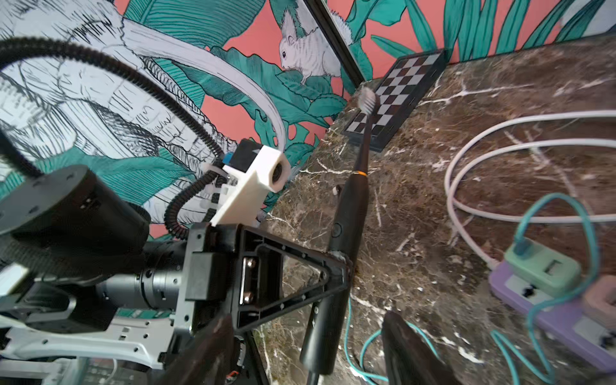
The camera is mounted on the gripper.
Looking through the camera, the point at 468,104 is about 400 millimeters away.
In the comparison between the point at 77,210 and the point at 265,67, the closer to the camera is the point at 77,210.
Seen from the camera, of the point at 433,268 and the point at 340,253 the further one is the point at 433,268.
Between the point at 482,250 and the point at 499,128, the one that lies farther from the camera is the point at 499,128.
